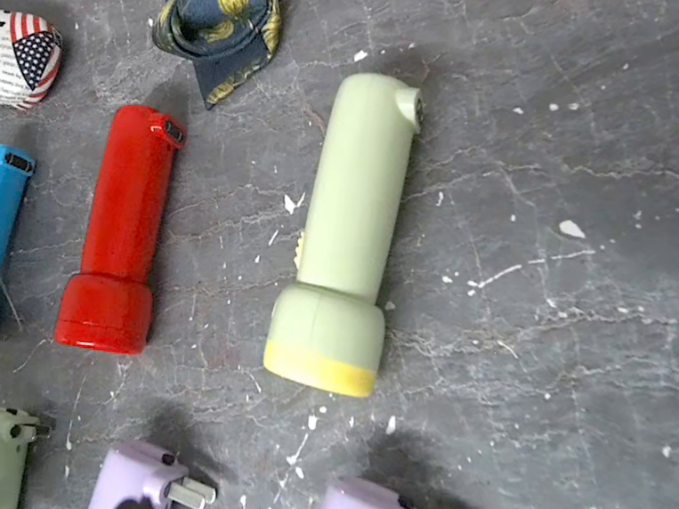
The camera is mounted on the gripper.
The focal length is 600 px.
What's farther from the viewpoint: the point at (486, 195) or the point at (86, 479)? It's the point at (86, 479).
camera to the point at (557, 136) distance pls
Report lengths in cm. The depth is 23.8 centimetres.
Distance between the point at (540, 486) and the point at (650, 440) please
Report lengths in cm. About 3.9 centimetres apart.
